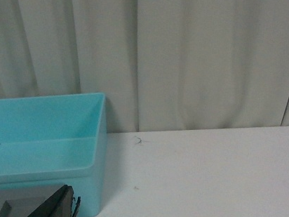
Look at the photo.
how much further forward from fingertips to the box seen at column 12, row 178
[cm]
19.8 centimeters.
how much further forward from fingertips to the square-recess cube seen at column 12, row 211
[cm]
17.0 centimeters.
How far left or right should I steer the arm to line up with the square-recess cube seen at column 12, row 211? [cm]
18.5 centimeters to the left.
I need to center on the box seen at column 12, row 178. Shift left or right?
Left.
